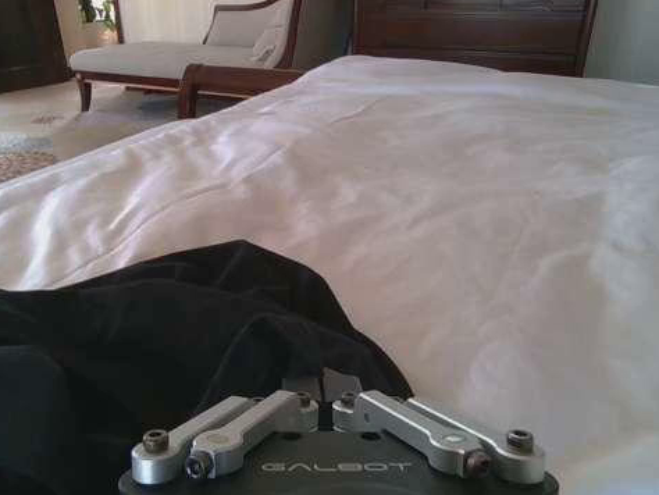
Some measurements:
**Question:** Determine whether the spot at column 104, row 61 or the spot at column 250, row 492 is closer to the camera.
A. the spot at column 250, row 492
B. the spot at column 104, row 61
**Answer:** A

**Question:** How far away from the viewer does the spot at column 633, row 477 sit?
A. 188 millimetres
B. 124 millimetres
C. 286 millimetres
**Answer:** C

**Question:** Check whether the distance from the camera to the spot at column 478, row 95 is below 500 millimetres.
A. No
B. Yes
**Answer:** A

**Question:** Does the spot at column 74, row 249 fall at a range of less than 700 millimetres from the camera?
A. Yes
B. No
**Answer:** A

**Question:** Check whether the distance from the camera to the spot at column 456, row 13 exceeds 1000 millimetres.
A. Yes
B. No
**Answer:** A

